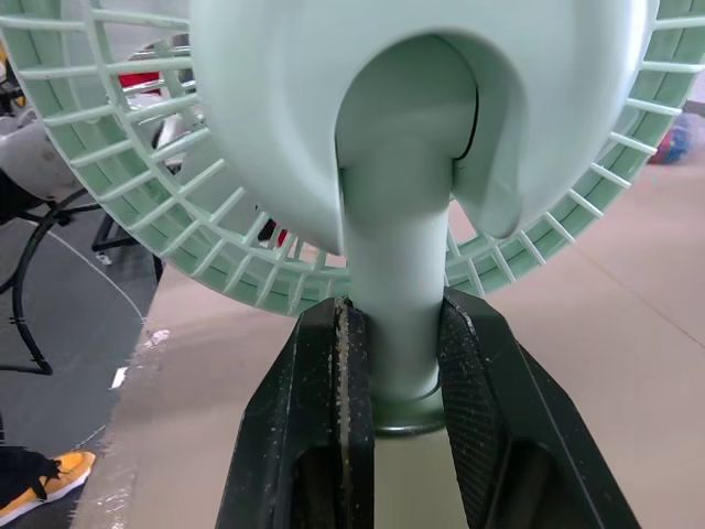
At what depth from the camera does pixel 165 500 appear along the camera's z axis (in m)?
0.22

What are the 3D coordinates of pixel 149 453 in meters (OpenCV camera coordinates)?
(-0.119, 0.110, 0.251)

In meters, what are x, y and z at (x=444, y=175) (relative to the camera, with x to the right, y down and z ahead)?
(0.014, -0.014, 0.067)

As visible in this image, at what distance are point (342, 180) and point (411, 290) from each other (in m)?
0.02

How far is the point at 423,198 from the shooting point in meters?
0.07

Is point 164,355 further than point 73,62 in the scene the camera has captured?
Yes

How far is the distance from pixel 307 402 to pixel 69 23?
7.9 centimetres

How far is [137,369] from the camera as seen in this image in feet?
1.03

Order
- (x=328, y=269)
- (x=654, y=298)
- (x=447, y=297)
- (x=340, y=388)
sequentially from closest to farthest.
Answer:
1. (x=340, y=388)
2. (x=447, y=297)
3. (x=328, y=269)
4. (x=654, y=298)

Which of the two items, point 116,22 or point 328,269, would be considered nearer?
point 116,22

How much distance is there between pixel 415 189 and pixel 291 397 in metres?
0.04

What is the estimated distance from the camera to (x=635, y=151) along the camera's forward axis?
0.10 m

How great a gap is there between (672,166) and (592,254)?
0.775ft

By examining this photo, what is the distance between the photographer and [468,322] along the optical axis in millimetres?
72

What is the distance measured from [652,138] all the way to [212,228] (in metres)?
0.10

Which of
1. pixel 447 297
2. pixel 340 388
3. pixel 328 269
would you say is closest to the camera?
pixel 340 388

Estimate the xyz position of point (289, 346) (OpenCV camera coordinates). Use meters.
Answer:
(-0.011, 0.013, 0.071)

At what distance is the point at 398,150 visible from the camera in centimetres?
6.3

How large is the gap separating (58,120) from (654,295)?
1.196 feet

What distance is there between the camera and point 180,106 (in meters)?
0.10

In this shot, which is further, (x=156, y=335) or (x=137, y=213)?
(x=156, y=335)

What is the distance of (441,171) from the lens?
6.6 centimetres

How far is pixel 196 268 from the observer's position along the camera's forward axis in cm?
9.9
